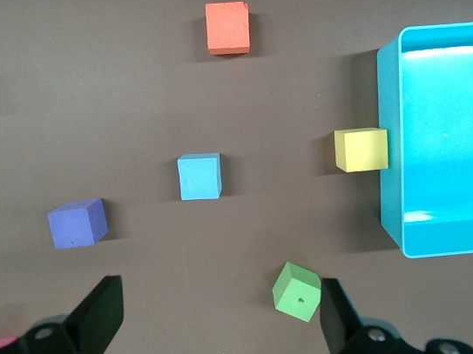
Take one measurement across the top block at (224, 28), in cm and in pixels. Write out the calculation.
Actual span ~ 5.9 cm
Opposite edges: (206, 29), (248, 27)
Span in pixels = sqrt((248 - 206)**2 + (29 - 27)**2) = 42 px
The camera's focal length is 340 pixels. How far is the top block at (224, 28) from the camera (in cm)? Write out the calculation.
Depth = focal length * actual span / span in pixels = 340 * 5.9 / 42 = 47.8 cm
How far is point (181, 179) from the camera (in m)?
0.51
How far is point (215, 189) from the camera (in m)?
0.51
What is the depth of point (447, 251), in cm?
48.9
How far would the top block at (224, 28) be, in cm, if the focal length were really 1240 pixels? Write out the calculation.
Depth = focal length * actual span / span in pixels = 1240 * 5.9 / 42 = 174.2 cm
